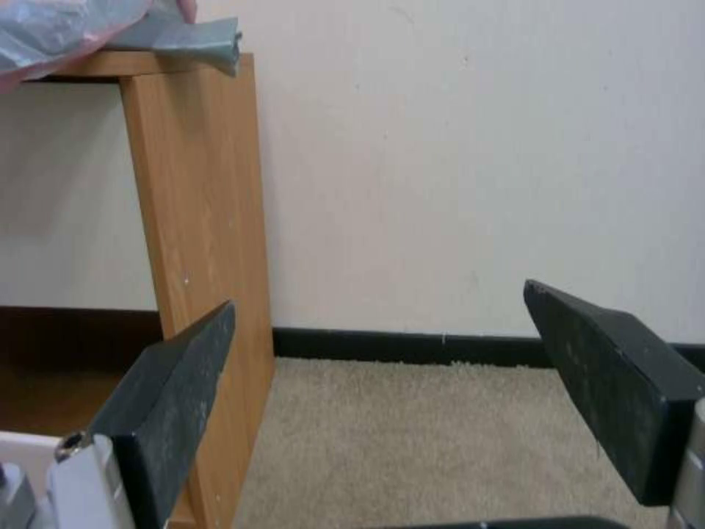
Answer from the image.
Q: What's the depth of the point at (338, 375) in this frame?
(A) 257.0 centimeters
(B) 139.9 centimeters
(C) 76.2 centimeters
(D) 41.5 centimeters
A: C
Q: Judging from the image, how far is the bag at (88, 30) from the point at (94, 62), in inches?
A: 0.7 inches
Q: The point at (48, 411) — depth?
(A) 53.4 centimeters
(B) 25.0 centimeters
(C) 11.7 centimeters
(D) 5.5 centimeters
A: A
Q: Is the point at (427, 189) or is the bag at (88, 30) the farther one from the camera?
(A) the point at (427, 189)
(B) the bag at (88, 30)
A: A
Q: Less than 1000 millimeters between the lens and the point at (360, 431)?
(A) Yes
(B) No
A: A
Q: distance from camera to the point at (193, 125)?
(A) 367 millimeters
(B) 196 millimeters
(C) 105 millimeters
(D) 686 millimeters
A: A
